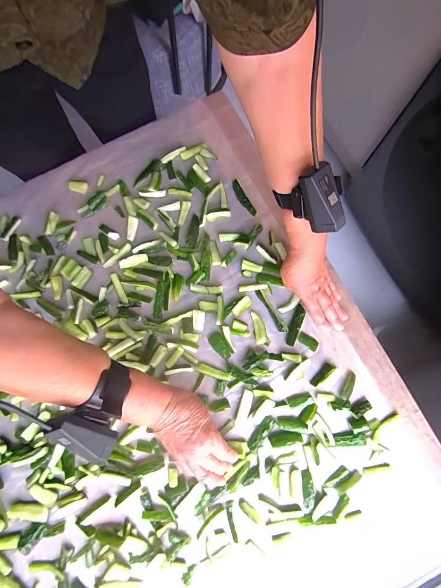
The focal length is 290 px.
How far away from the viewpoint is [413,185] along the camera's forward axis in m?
0.972

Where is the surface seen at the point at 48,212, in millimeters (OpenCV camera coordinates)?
(-304, -145, 506)

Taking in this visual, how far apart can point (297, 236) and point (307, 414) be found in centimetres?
27.2

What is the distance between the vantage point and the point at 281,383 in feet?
1.482

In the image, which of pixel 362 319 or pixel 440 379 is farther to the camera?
pixel 440 379

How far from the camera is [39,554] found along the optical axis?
16.28 inches

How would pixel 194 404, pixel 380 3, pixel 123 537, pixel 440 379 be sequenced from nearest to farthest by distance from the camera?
pixel 194 404
pixel 123 537
pixel 380 3
pixel 440 379

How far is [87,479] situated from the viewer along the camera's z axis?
1.405 ft

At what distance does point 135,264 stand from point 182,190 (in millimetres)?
157

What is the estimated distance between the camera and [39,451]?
43.1cm

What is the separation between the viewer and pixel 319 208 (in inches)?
11.92

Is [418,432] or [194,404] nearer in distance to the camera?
[194,404]

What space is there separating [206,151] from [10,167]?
0.364 meters

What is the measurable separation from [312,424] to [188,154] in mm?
501

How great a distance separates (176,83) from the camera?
2.724ft

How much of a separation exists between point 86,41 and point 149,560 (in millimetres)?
717

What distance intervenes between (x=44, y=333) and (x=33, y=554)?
371 mm

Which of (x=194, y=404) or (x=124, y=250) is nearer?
(x=194, y=404)

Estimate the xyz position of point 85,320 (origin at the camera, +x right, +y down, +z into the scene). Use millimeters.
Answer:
(-221, 44, 471)

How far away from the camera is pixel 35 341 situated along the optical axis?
0.274 meters

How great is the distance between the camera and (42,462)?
437mm

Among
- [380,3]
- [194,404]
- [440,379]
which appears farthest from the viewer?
[440,379]

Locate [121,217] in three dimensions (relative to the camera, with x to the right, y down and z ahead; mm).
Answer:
(-175, -136, 509)
